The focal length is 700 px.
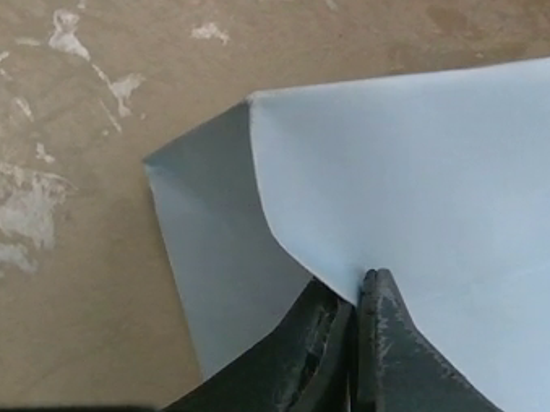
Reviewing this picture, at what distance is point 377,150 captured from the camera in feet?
0.483

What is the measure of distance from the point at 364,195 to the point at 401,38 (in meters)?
0.158

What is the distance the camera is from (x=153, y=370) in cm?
25.4

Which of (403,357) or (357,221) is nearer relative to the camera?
(403,357)

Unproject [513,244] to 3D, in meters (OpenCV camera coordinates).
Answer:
(0.059, 0.010, 0.168)

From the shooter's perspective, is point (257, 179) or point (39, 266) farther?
point (39, 266)

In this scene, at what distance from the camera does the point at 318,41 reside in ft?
0.905

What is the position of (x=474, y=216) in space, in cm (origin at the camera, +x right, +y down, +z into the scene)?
(4.7, 0.3, 16.0)

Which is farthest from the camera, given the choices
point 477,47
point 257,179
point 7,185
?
point 477,47

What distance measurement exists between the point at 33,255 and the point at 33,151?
34mm

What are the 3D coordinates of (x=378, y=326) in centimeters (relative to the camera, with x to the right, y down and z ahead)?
(1.6, 1.8, 10.7)

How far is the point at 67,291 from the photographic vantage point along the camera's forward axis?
0.808ft

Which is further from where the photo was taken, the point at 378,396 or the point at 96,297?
the point at 96,297

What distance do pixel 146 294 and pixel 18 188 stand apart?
54 millimetres

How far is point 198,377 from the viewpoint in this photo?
0.847ft

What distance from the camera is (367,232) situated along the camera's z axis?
0.498 feet

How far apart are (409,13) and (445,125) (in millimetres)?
153

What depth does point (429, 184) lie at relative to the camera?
153mm

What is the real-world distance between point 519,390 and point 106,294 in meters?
0.141

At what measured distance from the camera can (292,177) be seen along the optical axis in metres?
0.145

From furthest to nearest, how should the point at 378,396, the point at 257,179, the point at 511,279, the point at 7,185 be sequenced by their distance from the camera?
the point at 7,185 > the point at 511,279 > the point at 257,179 > the point at 378,396

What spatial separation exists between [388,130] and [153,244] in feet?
0.424

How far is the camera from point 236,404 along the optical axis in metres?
0.081
